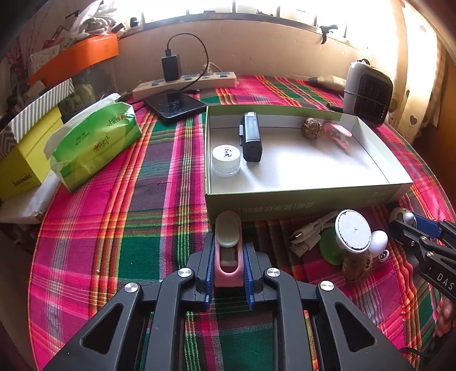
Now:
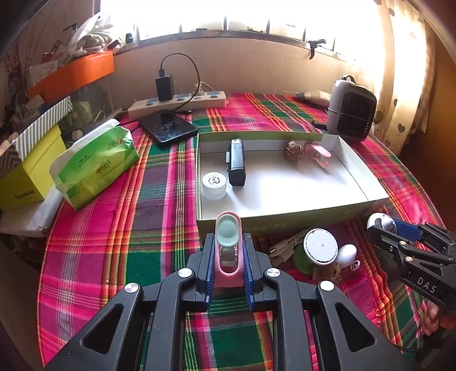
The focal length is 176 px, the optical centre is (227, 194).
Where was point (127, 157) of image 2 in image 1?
[128, 133]
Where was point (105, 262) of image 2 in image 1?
[97, 248]
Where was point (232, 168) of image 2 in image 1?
[247, 140]
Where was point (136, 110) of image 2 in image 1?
[141, 91]
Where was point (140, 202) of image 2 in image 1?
[140, 180]
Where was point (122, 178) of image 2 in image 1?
[122, 156]
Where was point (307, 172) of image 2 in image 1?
[327, 151]
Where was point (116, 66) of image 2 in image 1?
[120, 49]
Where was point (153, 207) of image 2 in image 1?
[154, 184]
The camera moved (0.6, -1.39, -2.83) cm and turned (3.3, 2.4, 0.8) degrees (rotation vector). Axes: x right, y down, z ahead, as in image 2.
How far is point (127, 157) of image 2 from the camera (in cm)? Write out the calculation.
In image 1: (128, 133)
Lens distortion: too large to triangulate
Depth ≈ 22.1 cm
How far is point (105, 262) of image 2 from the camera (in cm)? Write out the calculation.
In image 1: (97, 248)
Lens distortion: too large to triangulate
Depth ≈ 14.1 cm
